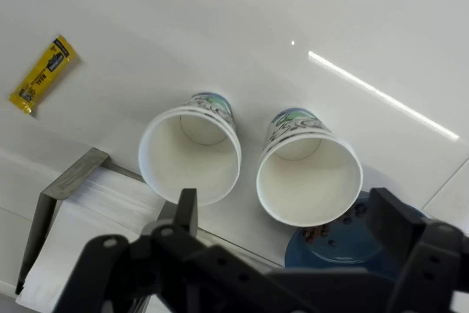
(1) Suppose a light puff of air blows the swirl-printed white paper cup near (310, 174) slightly toward the camera's left. Do the swirl-printed white paper cup and the yellow packet near (55, 58) end up closer together or further apart?
Solution: closer together
(2) If a hook dragged the yellow packet near (55, 58) horizontally until it reached the nearer side edge of the picture, would it move left or right?
Solution: left
(3) Turning the camera which way, left or right, would fail to move the swirl-printed white paper cup toward the centre of the frame?
Solution: left
(4) Scanning this photo from bottom to top, which of the yellow packet near (55, 58) or the swirl-printed white paper cup do you reach last?
Solution: the yellow packet
